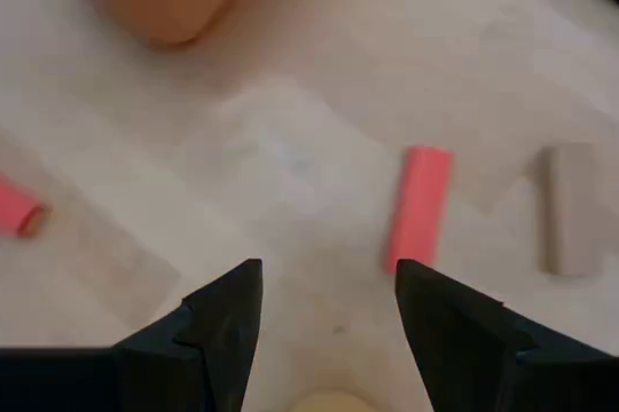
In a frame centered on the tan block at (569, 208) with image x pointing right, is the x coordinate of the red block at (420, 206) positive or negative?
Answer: negative
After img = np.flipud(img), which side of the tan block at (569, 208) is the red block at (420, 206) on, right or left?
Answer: left
